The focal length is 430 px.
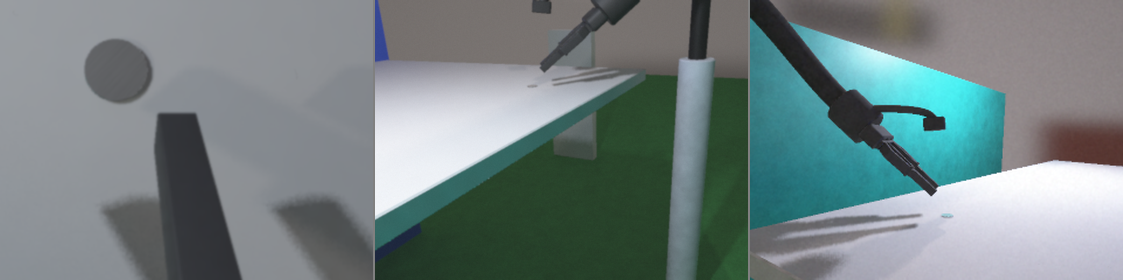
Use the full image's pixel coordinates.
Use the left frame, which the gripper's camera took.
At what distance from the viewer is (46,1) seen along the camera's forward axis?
0.143 meters

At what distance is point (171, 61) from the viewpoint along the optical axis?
152 millimetres

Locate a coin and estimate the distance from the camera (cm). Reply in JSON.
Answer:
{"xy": [116, 70], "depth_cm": 14.5}

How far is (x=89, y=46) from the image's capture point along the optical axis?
146mm

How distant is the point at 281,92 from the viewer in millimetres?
159
